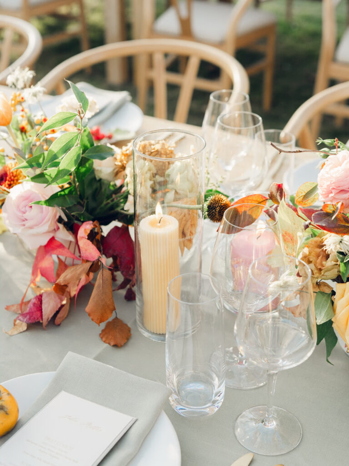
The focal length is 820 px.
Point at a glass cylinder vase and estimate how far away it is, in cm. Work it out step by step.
Pixel: (166, 219)
Edge pixels: (153, 338), (175, 129)
Size in the image = sqrt((175 - 153)^2 + (338 - 129)^2) = 210 px
Actual size: about 26.3 cm
Depth = focal length * actual size / size in the image = 820 * 26.3 / 210 = 102.7 cm
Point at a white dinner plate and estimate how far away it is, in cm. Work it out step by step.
Pixel: (301, 175)
Edge pixels: (284, 188), (321, 159)
Size in the image = sqrt((321 - 284)^2 + (188 - 159)^2) = 47 px
Actual size: about 7.6 cm
Depth = focal length * actual size / size in the image = 820 * 7.6 / 47 = 132.6 cm
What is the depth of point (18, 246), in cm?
123.3
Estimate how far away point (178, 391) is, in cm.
93.7
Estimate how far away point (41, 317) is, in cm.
106.5
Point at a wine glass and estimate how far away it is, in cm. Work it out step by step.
Pixel: (275, 345)
Edge pixels: (266, 454), (282, 255)
Size in the image = sqrt((282 - 266)^2 + (454 - 255)^2) = 200 px
Actual size: about 21.1 cm
Depth = focal length * actual size / size in the image = 820 * 21.1 / 200 = 86.5 cm
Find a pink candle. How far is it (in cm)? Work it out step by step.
Pixel: (248, 251)
Edge pixels: (233, 287), (263, 226)
Size in the image = sqrt((263 - 233)^2 + (287 - 226)^2) = 68 px
Actual size: about 7.9 cm
Depth = focal length * actual size / size in the image = 820 * 7.9 / 68 = 95.3 cm
